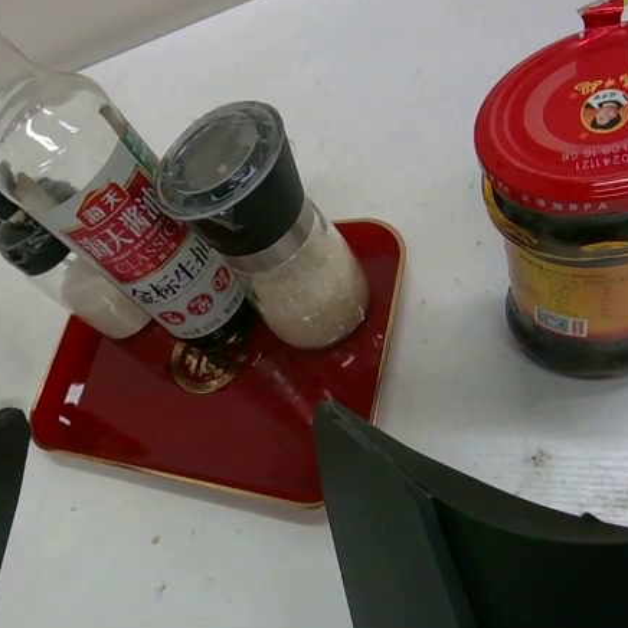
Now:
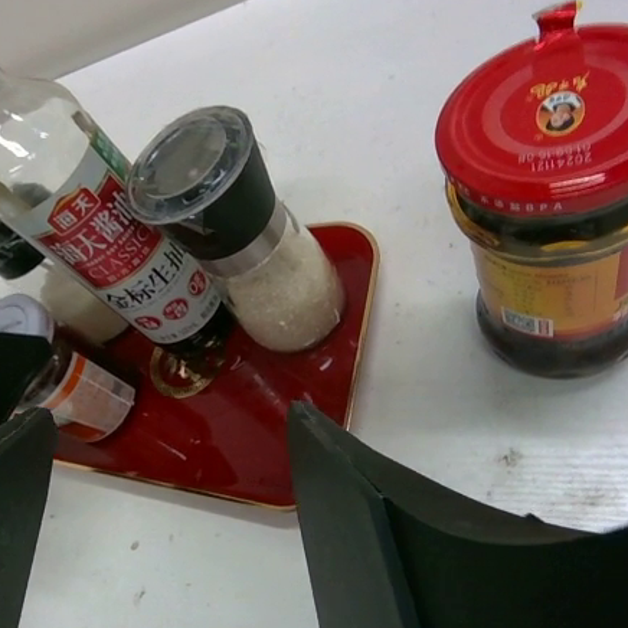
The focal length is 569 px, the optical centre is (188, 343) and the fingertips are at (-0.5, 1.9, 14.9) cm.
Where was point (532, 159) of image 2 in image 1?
[576, 157]
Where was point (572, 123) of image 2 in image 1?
[619, 121]
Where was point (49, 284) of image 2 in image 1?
[70, 280]
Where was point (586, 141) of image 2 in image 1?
out of view
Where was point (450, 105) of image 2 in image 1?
[490, 102]
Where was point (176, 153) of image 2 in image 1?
[205, 148]
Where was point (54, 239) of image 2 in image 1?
[81, 234]
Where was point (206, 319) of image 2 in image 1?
[230, 314]
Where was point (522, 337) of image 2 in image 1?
[554, 337]
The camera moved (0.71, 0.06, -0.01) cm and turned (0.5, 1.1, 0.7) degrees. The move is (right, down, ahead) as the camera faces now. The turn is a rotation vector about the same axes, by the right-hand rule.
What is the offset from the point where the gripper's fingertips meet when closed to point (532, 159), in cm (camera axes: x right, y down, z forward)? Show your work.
Match in image 1: (576, 157)
Lens distortion: small
Corrected for the turn = (576, 157) rotated by (-0.5, -1.1, -0.7) degrees = (557, 160)
Parallax in x = 557 - 532 = 25 px
Pixels from centre = 557 - 188 = 369 px
Depth = (focal length * move right - pixels from centre * move ahead) / parallax = (569 * 0.71 - 369 * (-0.01)) / 25 = (403.99 - (-3.69)) / 25 = 407.68 / 25 = 16.3 cm
Right of the camera ≈ 10.0 cm
Down from the camera ≈ -5.4 cm
Offset = (right, down, depth) - fingertips = (10.0, -5.4, 16.3) - (-0.5, 1.9, 14.9) = (10.5, -7.3, 1.4) cm
Between the fingers? no
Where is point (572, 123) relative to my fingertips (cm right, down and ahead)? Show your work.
Match in image 1: (619, 121)
Lens distortion: small
Corrected for the turn = (619, 121) rotated by (-0.5, -1.1, -0.7) degrees = (598, 125)
Parallax in x = 598 - 572 = 26 px
Pixels from centre = 598 - 188 = 410 px
Depth = (focal length * move right - pixels from centre * move ahead) / parallax = (569 * 0.71 - 410 * (-0.01)) / 26 = (403.99 - (-4.1)) / 26 = 408.09 / 26 = 15.7 cm
Right of the camera ≈ 10.8 cm
Down from the camera ≈ -6.2 cm
Offset = (right, down, depth) - fingertips = (10.8, -6.2, 15.7) - (-0.5, 1.9, 14.9) = (11.3, -8.1, 0.8) cm
Between the fingers? no
